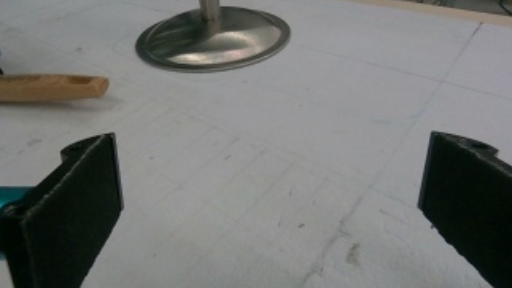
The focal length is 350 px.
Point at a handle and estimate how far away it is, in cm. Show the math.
Location: (34, 88)
Edges: (37, 75), (37, 102)
Size in pixels = 102 - 75 = 27 px
Actual size ≈ 2.0 cm
Depth = focal length · actual size / size in pixels = 350 · 2.0 / 27 = 25.9 cm
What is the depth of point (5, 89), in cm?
25.2
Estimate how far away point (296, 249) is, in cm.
15.0
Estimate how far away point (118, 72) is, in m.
0.293
